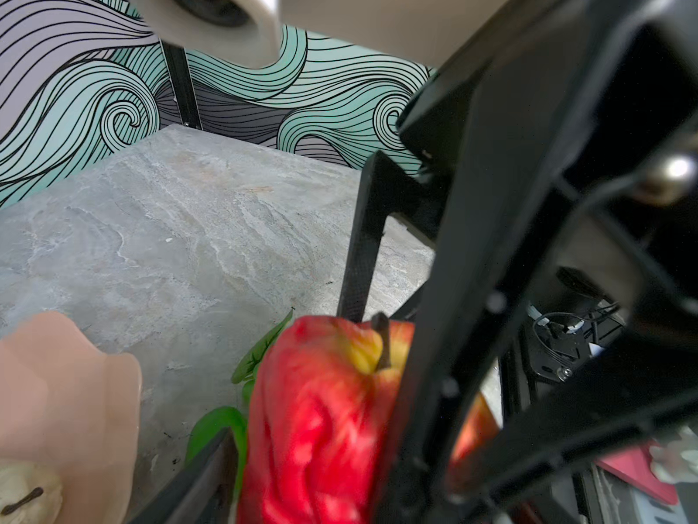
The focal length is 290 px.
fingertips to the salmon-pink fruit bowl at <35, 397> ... 302 mm.
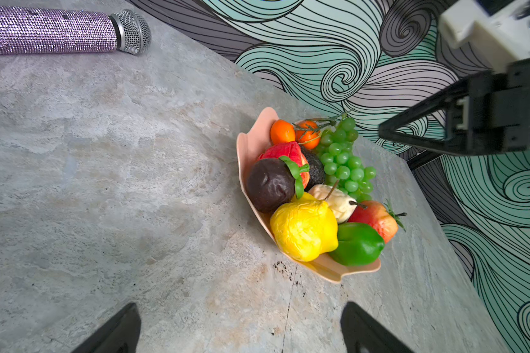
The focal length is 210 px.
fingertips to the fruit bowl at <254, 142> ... 238 mm.
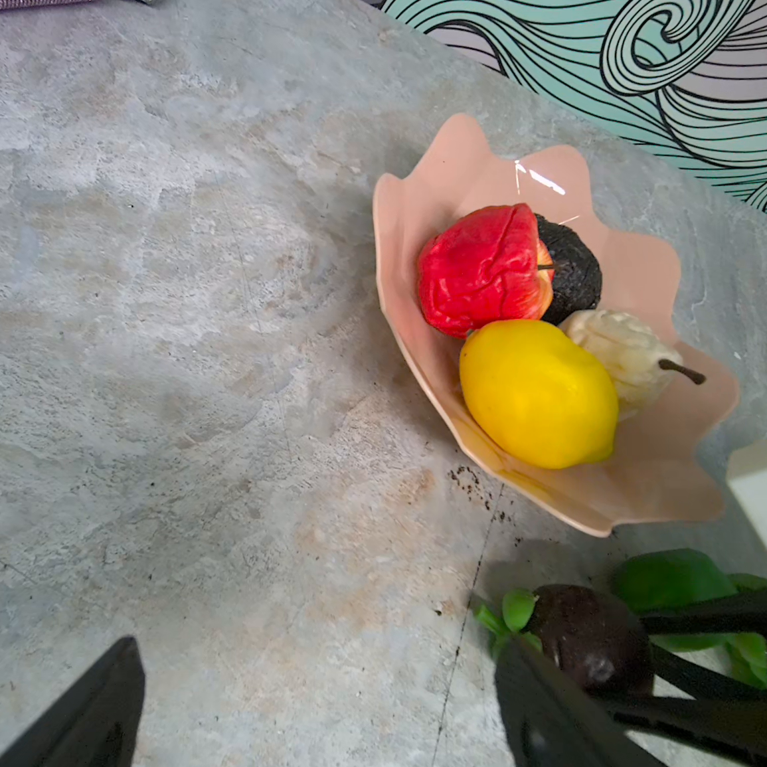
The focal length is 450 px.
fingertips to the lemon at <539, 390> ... 173 mm.
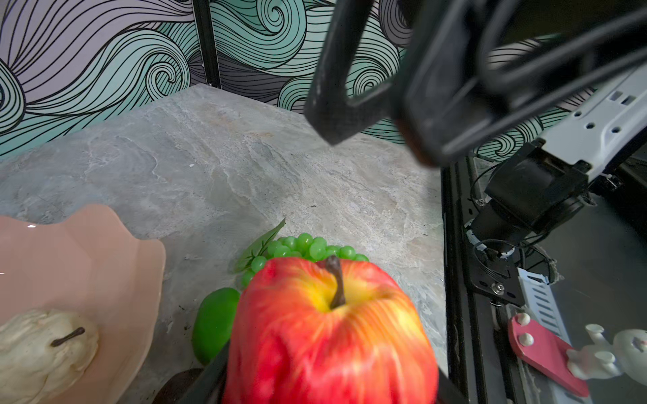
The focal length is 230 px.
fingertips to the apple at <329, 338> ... 49 mm.
